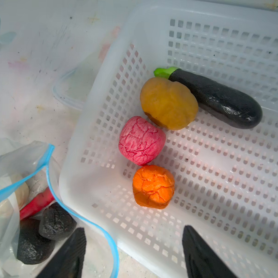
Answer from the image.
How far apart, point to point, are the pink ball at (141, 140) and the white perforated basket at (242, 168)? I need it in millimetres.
163
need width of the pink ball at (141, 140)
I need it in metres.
0.062
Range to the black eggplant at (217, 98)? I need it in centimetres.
21.5
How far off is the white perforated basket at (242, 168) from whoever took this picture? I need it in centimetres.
23.9
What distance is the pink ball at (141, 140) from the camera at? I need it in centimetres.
21.2
